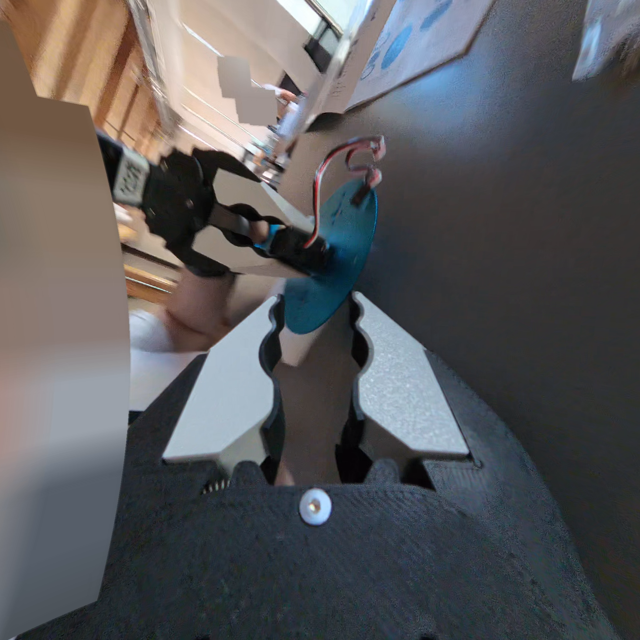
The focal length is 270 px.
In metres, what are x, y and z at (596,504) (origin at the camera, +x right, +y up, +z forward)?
(0.075, -0.050, 0.072)

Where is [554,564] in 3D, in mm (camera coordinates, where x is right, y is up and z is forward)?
(40, -42, 46)

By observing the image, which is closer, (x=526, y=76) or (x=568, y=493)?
(x=568, y=493)

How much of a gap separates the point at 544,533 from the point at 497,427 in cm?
2.2

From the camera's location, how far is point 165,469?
60 millimetres

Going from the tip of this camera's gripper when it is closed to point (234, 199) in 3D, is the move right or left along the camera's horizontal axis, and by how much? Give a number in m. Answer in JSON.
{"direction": "left", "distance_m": 0.065}

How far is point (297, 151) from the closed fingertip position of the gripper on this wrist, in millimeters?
468

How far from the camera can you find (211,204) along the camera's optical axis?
9.09 inches

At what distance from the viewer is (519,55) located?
142 millimetres

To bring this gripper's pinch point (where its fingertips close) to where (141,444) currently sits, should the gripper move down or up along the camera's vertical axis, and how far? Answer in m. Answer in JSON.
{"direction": "down", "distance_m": 0.043}

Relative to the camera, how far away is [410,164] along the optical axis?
0.192 m

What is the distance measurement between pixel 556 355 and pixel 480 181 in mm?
96

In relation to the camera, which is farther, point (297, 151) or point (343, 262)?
point (297, 151)

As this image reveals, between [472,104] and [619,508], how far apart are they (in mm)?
199

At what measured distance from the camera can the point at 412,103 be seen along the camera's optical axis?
0.217m

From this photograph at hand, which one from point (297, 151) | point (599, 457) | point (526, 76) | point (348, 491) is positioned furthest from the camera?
point (297, 151)

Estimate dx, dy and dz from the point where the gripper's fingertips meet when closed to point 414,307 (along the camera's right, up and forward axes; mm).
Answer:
(53, -6, -7)

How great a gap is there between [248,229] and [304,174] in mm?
204

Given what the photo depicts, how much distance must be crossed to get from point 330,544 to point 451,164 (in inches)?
7.40

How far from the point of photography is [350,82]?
1.169 feet

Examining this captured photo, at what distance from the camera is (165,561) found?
0.143 feet

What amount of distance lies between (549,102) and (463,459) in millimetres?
158

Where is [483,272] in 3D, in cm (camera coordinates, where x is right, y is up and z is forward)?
(7.3, 2.1, 12.0)

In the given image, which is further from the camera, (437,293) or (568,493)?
(437,293)

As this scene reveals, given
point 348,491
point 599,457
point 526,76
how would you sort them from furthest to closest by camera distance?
point 526,76
point 599,457
point 348,491

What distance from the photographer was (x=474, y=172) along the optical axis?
0.466 feet

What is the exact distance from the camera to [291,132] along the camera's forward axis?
3056mm
